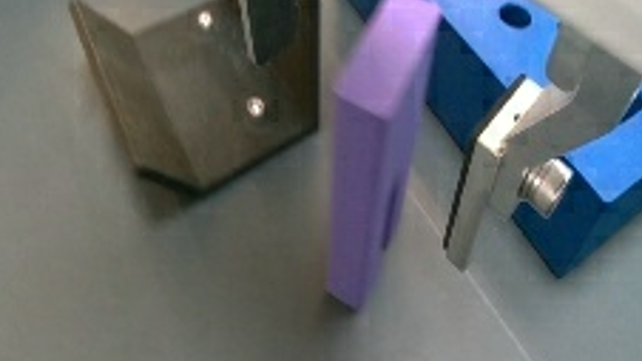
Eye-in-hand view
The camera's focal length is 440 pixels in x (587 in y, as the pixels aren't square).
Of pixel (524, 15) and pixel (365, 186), pixel (524, 15) is lower.
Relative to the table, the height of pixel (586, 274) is 0.00 m.
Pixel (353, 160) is 0.08 m above the table.
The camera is 0.20 m above the table.
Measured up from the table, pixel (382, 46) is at 0.10 m.
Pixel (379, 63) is 0.10 m above the table.
